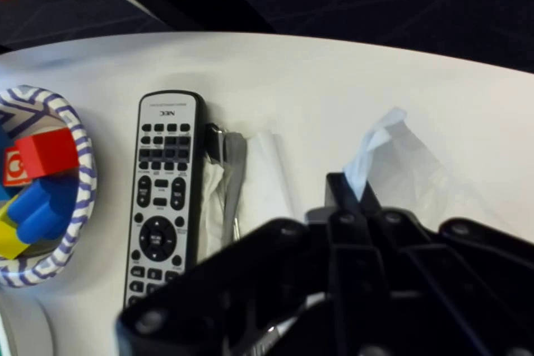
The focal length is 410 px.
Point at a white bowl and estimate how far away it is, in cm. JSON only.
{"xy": [28, 322], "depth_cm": 29.3}
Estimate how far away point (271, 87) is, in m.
0.272
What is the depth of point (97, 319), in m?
0.306
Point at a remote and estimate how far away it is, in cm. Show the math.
Location: (163, 176)
Edges: (132, 197), (201, 202)
Apparent span = sqrt((201 - 132)**2 + (202 - 197)**2) = 69 px
Real span ~ 4.8 cm
Depth = focal length * real span / apparent span = 410 * 4.8 / 69 = 28.5 cm
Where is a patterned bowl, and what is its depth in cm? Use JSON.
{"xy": [86, 176], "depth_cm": 27.6}
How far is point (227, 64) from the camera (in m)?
0.286
